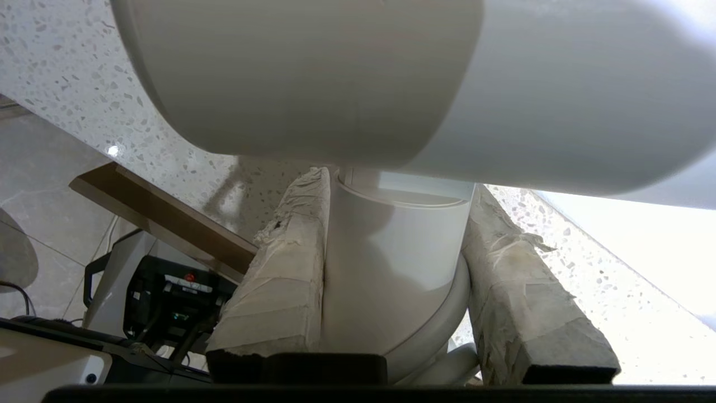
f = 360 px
the surface at column 27, row 128 or the surface at column 22, row 296 farther away	the surface at column 22, row 296
the surface at column 92, row 215 observed depth	111 cm
foreground pick, the surface at column 17, row 234 vs the surface at column 114, row 269	the surface at column 114, row 269
range to the surface at column 189, row 333	108 cm
